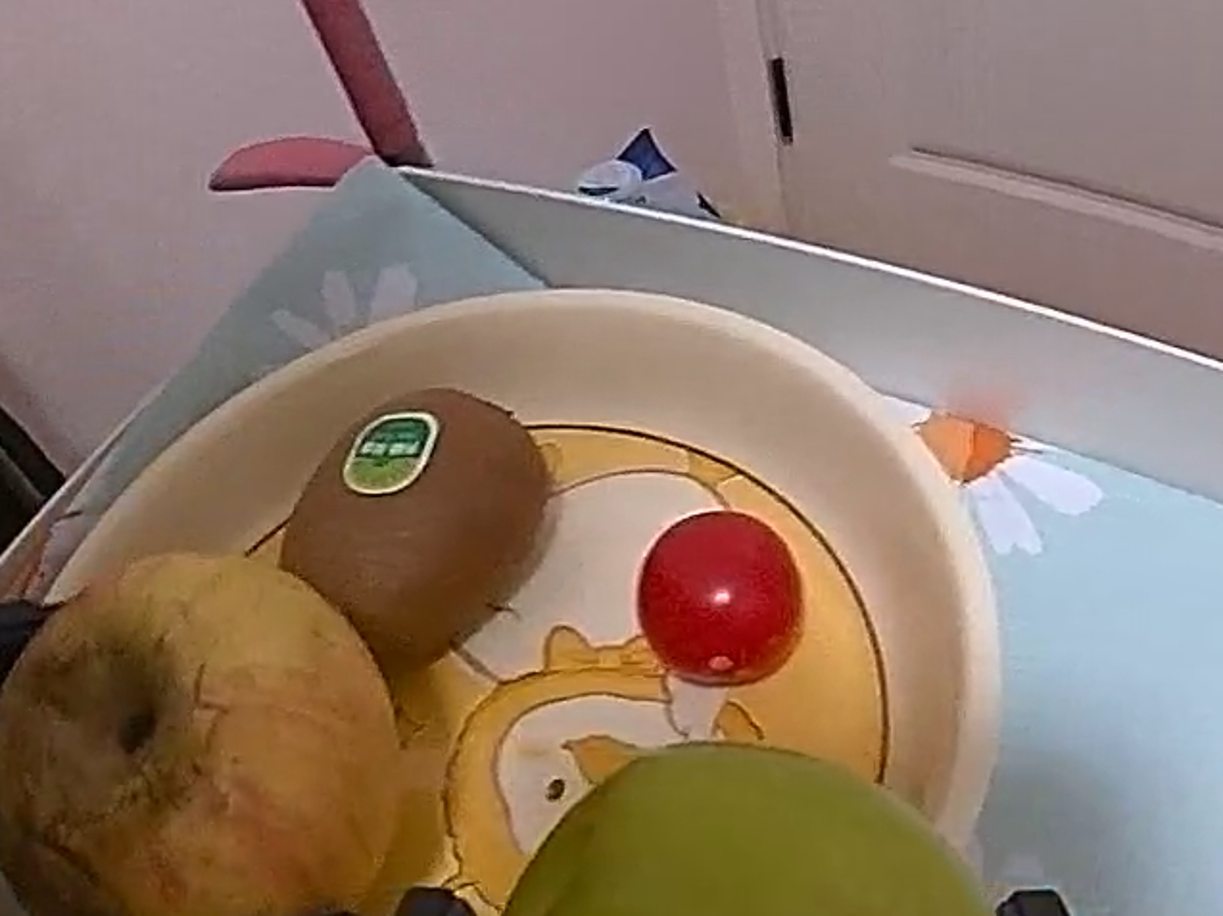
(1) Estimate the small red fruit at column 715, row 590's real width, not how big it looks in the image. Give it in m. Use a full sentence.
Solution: Side to side, the width of the small red fruit at column 715, row 590 is about 0.031 metres.
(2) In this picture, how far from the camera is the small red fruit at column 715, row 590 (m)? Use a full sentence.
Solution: The camera is separated from the small red fruit at column 715, row 590 by 0.212 metres.
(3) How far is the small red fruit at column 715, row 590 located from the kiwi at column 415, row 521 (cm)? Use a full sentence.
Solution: The vector from the small red fruit at column 715, row 590 to the kiwi at column 415, row 521 has a length of 5.9 centimetres.
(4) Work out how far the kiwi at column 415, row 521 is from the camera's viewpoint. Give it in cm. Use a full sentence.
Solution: The distance from the camera to the kiwi at column 415, row 521 is 21.9 centimetres.
